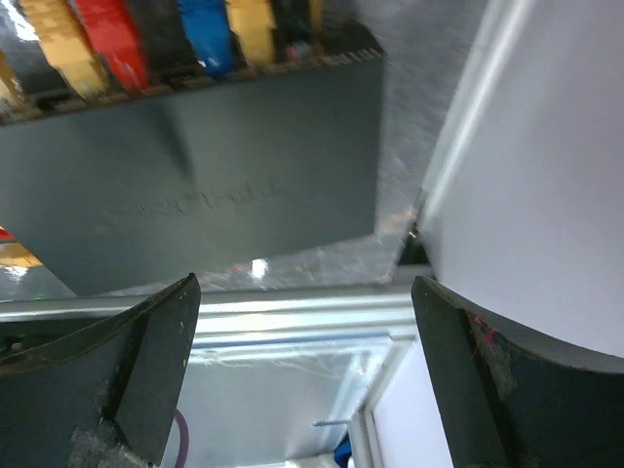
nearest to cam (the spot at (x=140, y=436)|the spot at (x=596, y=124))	spot at (x=140, y=436)
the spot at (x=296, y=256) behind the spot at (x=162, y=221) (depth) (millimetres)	83
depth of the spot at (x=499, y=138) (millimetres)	199
